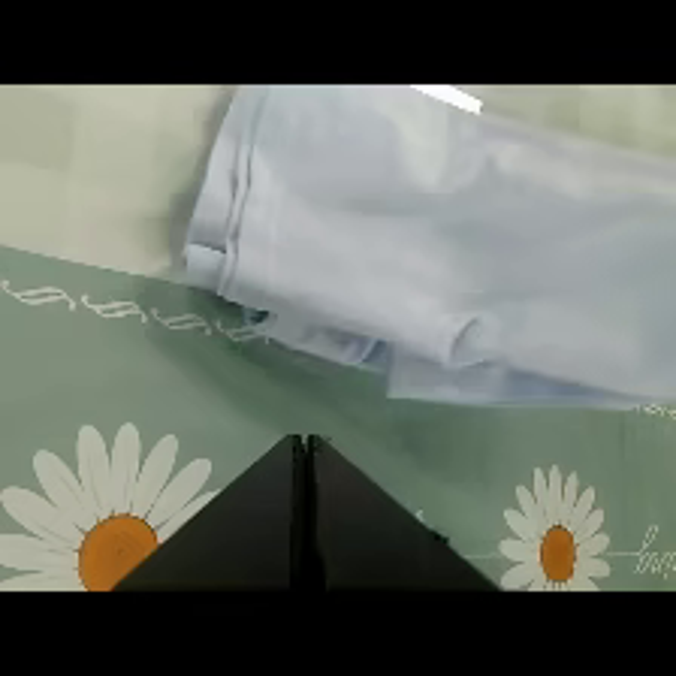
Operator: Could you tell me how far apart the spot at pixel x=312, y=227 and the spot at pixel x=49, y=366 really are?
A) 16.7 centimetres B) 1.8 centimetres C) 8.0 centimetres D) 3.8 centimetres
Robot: A)
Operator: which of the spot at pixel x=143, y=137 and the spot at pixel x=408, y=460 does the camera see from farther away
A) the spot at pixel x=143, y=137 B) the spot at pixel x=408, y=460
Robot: B)
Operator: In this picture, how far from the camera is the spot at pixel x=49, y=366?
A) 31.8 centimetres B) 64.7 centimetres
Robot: A)
